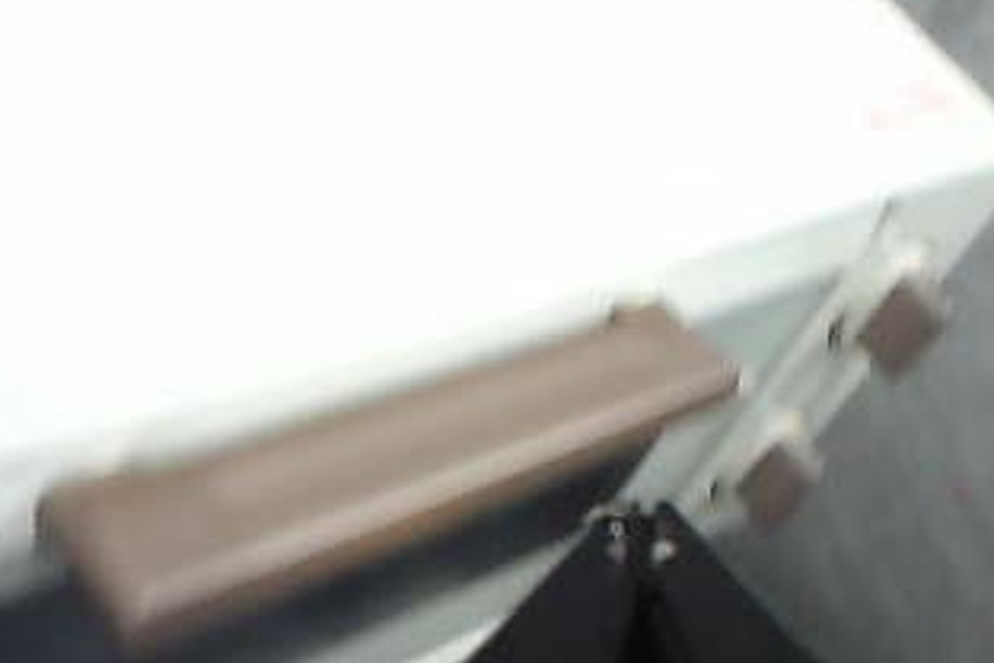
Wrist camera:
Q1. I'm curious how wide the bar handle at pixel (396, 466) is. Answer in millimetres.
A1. It's about 26 millimetres across.

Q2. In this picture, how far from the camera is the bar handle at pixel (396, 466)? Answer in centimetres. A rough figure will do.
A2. The camera is 25 centimetres from the bar handle at pixel (396, 466).

